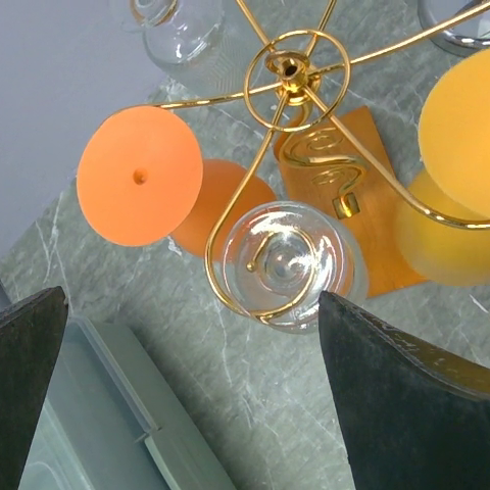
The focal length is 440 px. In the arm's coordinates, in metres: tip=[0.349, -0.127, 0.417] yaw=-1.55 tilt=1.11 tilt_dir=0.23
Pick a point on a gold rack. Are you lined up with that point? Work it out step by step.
Gold rack: at (288, 63)
Spot straight below the gripper: (243, 307)
Error right in the image ≈ 0.023 m
Error up in the image ≈ 0.123 m
Image right, in the arm's axes = (cos(yaw), sin(yaw)) = (cos(-1.55), sin(-1.55)) = (0.021, -1.000)
Image up, in the arm's axes = (-sin(yaw), cos(yaw)) = (1.000, 0.021)
Move = error right * image right + error up * image up = 0.023 * (0.021, -1.000) + 0.123 * (1.000, 0.021) = (0.123, -0.020) m
Target = tip + move = (0.349, -0.127) + (0.123, -0.020) = (0.472, -0.147) m
Distance to move = sqrt(0.123^2 + (-0.020)^2) = 0.125 m
Lined up (within 0.02 m)? 0.125 >= 0.02, so no
